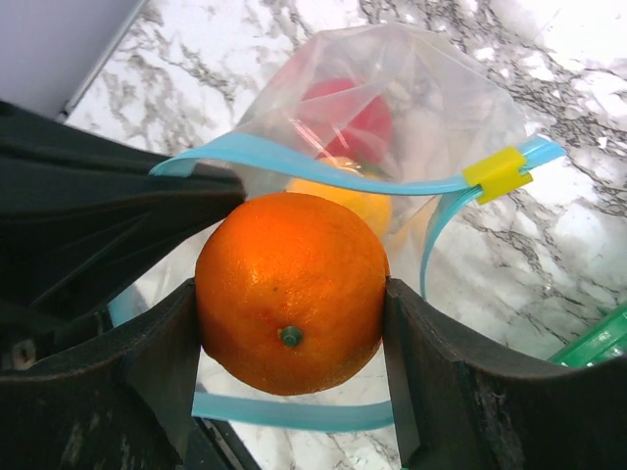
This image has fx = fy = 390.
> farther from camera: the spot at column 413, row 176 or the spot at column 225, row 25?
the spot at column 225, row 25
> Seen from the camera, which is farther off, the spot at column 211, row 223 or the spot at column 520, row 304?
the spot at column 520, row 304
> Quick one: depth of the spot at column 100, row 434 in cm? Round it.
roughly 6 centimetres
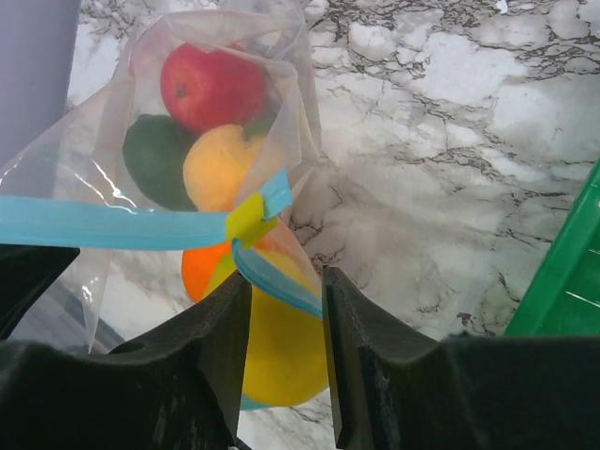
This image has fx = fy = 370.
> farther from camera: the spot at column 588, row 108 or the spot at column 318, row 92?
the spot at column 318, row 92
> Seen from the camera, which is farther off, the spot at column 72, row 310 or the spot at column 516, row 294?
the spot at column 72, row 310
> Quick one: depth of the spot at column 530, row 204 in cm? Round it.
roughly 22 centimetres
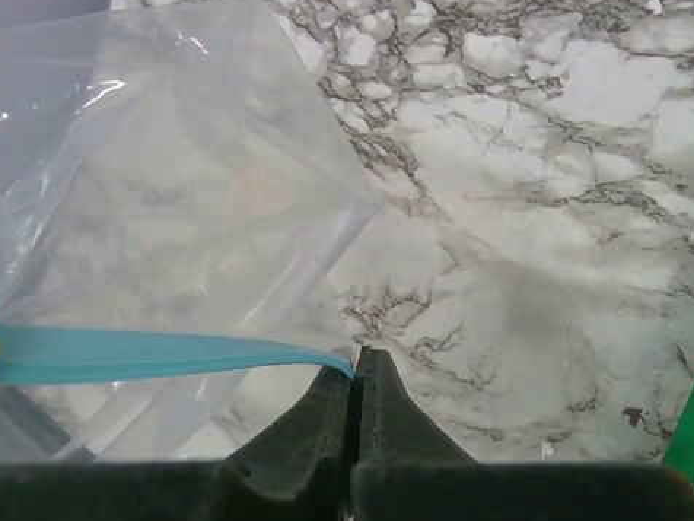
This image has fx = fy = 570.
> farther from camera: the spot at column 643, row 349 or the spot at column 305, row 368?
the spot at column 305, row 368
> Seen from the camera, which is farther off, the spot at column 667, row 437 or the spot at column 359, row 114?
the spot at column 359, row 114
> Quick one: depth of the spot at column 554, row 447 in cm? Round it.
roughly 27 centimetres
